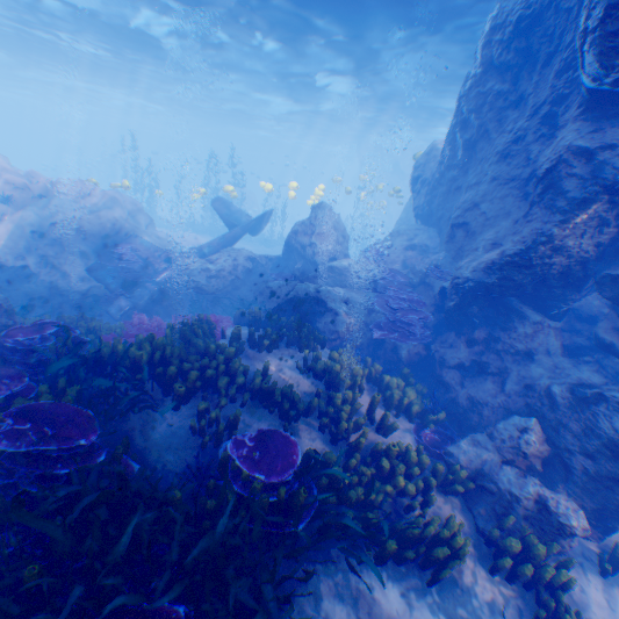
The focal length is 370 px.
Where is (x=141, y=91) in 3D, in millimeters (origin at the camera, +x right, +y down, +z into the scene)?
(-17623, -22912, 37907)

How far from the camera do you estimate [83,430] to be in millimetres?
4636

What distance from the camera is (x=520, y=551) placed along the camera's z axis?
607 centimetres

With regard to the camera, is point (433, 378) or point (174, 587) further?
point (433, 378)

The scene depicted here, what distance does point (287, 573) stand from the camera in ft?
16.0

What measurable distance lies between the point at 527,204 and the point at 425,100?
70.0ft

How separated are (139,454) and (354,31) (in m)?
18.8

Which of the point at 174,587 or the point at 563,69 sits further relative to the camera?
the point at 563,69

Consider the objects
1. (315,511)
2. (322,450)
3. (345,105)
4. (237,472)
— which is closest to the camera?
(237,472)

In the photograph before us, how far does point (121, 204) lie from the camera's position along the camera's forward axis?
17.2 m

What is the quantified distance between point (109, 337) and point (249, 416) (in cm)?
425

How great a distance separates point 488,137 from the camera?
35.0 ft

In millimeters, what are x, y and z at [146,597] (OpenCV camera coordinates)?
(-1668, 2946, 3946)

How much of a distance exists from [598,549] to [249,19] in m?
21.9

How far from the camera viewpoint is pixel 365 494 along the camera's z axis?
234 inches

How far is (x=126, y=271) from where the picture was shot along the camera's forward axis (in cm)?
1496

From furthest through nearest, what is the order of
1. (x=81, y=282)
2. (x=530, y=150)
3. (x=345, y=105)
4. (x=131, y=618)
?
(x=345, y=105)
(x=81, y=282)
(x=530, y=150)
(x=131, y=618)

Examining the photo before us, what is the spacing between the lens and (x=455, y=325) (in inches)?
393

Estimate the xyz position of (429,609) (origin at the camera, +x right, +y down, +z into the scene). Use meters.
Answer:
(1.65, 4.12, 5.31)

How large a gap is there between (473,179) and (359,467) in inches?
367

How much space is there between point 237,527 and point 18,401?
3.60 m

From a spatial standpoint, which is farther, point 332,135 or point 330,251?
point 332,135

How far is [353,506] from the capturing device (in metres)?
5.83
